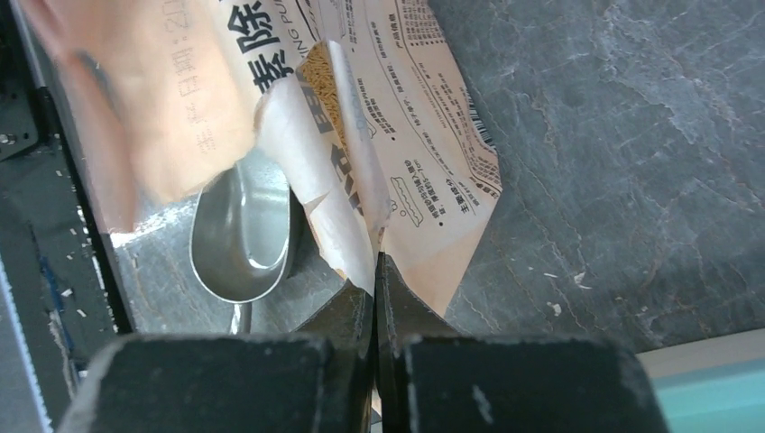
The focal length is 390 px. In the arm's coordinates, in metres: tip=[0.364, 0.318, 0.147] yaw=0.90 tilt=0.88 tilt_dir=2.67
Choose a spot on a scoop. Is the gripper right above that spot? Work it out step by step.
Scoop: pixel (248, 207)
Where the gripper would land: (421, 235)
Error right in the image ≈ -0.140 m
Error up in the image ≈ 0.022 m
Image right, in the arm's axes = (cos(yaw), sin(yaw)) = (cos(0.90), sin(0.90)) = (0.622, 0.783)
Image up, in the arm's axes = (-sin(yaw), cos(yaw)) = (-0.783, 0.622)
Move = error right × image right + error up × image up = -0.140 × (0.622, 0.783) + 0.022 × (-0.783, 0.622) = (-0.104, -0.096) m
Target = tip + move = (0.364, 0.318) + (-0.104, -0.096) = (0.260, 0.222) m
Distance to move = √((-0.104)² + (-0.096)²) = 0.142 m
Lined up (within 0.02 m)? 0.142 ≥ 0.02, so no
